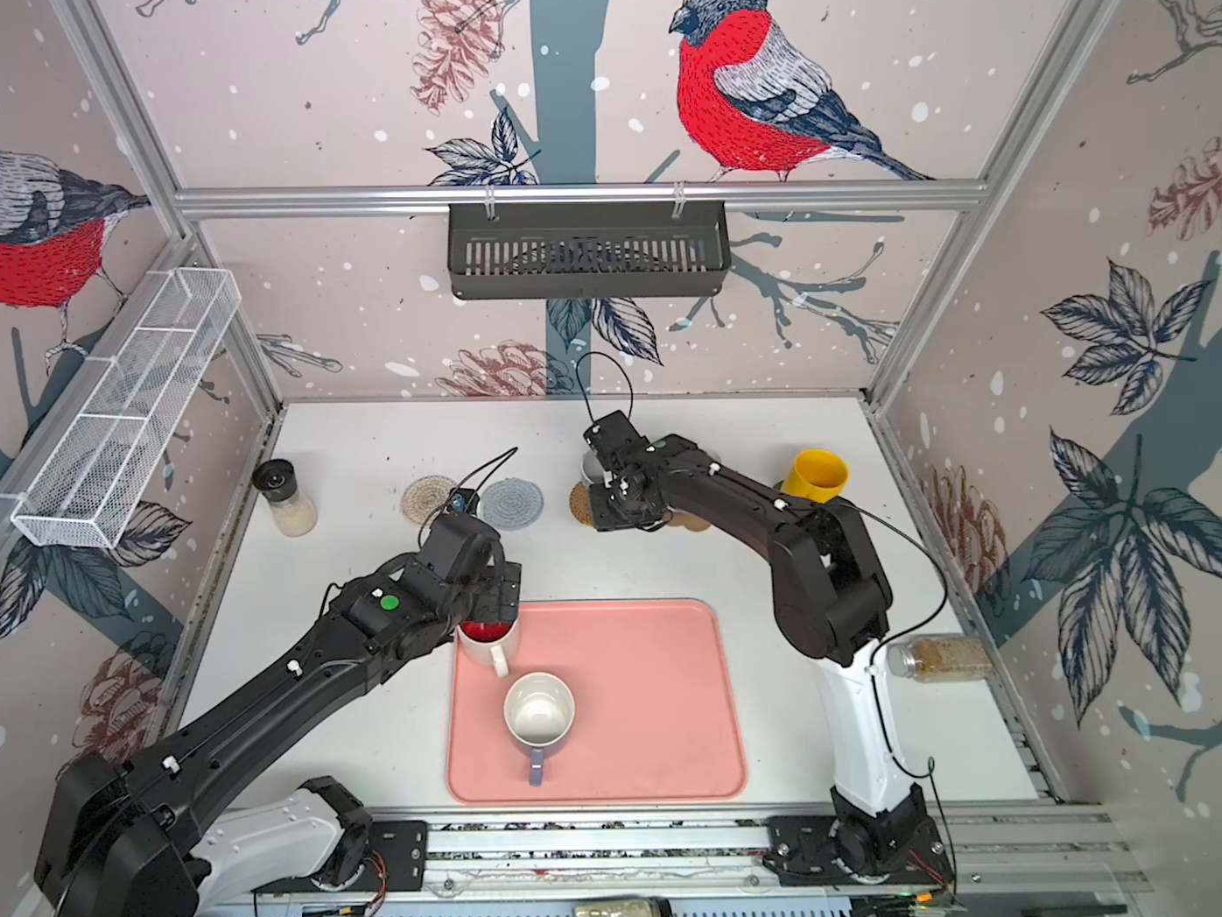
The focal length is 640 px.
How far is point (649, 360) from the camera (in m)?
1.229
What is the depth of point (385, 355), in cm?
120.8
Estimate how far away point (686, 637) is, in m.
0.916
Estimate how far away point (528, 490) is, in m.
1.092
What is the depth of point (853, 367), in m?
1.220
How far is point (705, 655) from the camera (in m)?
0.906
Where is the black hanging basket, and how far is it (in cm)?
(584, 252), 107.3 cm
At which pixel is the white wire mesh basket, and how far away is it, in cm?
(193, 306), 93.8 cm
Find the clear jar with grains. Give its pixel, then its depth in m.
(948, 658), 0.850 m
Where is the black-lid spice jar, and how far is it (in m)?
(275, 480), 0.974 m
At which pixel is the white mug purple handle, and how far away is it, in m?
(538, 710), 0.846 m
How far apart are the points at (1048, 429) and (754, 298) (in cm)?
47.1
